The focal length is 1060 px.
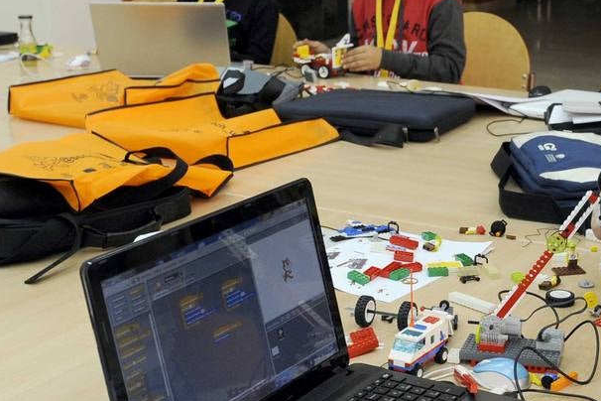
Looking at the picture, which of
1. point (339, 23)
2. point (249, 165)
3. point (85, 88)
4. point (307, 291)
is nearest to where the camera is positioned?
point (307, 291)

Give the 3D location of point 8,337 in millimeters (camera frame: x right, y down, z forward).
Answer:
(-446, 210, 1736)

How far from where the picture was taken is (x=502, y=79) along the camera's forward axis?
3963 millimetres

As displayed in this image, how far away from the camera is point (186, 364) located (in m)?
1.25

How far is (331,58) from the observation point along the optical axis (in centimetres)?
366

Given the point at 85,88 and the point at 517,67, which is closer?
the point at 85,88

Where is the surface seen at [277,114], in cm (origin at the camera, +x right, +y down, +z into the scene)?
(-6, -23, 288)

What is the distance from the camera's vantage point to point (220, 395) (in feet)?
4.22

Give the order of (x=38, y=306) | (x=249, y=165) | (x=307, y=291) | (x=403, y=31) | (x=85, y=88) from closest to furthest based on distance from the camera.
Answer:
(x=307, y=291) < (x=38, y=306) < (x=249, y=165) < (x=85, y=88) < (x=403, y=31)

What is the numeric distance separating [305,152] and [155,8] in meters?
0.89

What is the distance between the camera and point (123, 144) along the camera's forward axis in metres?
2.46

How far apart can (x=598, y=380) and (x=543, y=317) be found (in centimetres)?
24

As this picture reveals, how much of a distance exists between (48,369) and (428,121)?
4.71 ft

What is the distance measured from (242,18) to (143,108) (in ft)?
4.78

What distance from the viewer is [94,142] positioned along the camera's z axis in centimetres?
239

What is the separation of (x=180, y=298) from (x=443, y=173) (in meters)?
1.36

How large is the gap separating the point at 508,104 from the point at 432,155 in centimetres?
48

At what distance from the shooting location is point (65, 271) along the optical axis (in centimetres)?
202

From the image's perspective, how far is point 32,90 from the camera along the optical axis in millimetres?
3145

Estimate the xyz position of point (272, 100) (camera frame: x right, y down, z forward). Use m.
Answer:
(-0.08, -0.29, 3.08)

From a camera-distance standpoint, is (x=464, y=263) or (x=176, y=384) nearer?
(x=176, y=384)

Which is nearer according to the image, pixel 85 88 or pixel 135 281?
pixel 135 281

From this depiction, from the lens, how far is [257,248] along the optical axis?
1.37 meters
